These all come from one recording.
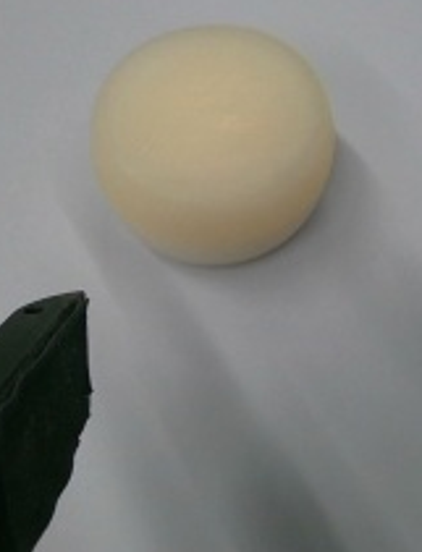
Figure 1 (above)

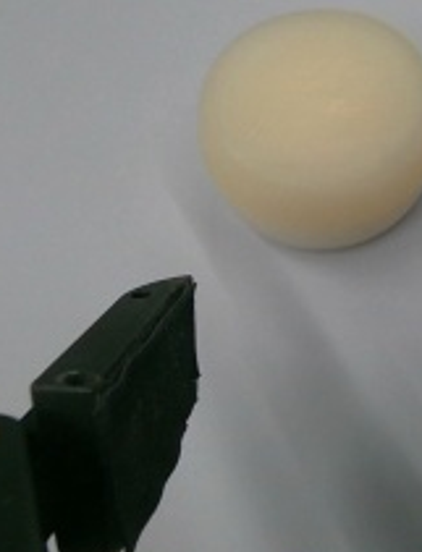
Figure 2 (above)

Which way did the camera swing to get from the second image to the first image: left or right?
Right
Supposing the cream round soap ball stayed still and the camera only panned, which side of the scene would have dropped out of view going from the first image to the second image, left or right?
Right
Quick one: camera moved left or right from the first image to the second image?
Left
